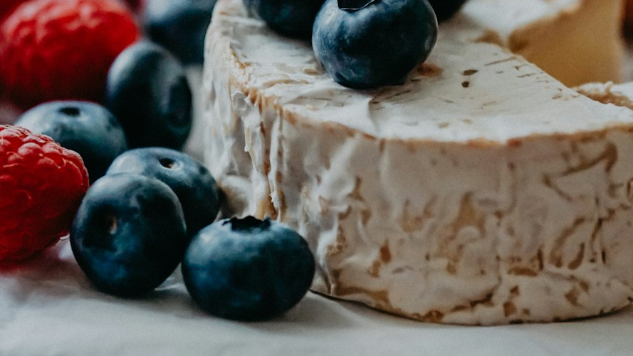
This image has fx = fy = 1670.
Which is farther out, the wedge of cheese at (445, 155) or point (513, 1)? Point (513, 1).
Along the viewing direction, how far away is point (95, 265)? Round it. Approx. 20 cm.
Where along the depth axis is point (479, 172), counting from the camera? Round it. Approx. 20 cm.
